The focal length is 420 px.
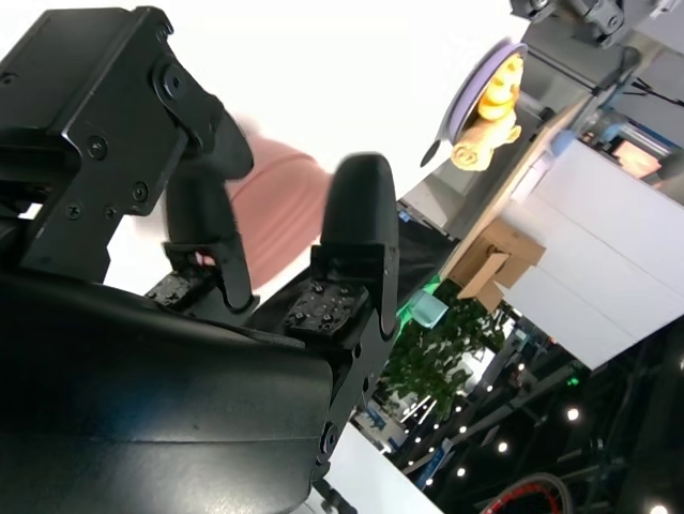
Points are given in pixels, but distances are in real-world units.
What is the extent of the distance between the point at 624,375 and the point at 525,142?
3408 mm

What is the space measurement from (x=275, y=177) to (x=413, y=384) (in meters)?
3.722

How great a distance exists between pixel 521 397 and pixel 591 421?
0.853 metres

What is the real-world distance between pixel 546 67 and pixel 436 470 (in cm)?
435.5

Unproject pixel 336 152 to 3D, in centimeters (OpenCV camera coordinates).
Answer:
(-0.6, -12.1, 49.0)

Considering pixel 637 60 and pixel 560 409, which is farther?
pixel 560 409

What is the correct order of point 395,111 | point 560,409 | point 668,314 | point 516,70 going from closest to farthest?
point 395,111, point 516,70, point 668,314, point 560,409

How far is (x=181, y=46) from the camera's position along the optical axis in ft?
0.777

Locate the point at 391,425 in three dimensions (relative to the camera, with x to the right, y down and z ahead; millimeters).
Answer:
(540, 1854, 4612)

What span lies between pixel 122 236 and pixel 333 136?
0.246m

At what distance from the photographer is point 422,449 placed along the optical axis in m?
4.868

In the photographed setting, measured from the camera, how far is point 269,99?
0.331m

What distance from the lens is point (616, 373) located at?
13.641 ft

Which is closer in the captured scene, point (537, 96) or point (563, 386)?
point (537, 96)

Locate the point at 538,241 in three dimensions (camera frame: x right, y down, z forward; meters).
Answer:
(1.004, -0.079, 2.140)

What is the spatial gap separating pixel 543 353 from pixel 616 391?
2.777 ft

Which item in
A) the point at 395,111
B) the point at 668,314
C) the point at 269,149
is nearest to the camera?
the point at 269,149

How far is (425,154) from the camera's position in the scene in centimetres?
73.4

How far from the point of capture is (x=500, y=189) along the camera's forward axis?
179.7cm

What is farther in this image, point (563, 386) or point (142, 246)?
point (563, 386)

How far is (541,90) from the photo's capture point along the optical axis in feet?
6.567

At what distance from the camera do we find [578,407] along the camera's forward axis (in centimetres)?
422.6

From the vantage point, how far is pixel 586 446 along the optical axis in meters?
3.742
